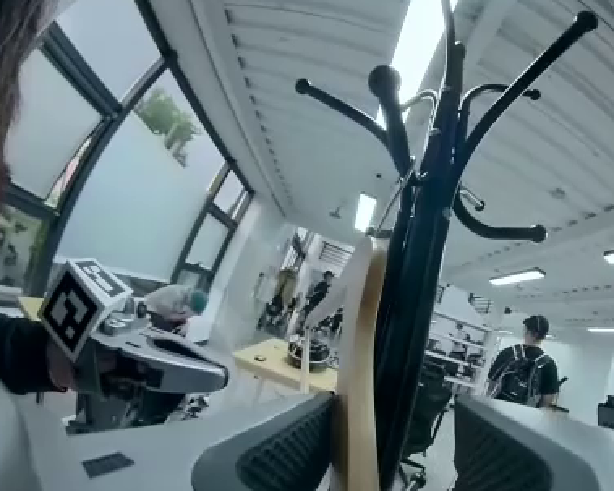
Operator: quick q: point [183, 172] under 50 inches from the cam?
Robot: No
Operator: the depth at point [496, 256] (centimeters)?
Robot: 299.9
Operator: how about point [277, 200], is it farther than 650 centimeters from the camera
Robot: No
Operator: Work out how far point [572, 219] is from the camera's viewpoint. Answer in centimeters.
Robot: 156.9
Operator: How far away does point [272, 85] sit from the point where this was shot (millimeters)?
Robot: 2273
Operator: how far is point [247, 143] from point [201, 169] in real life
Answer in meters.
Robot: 0.637
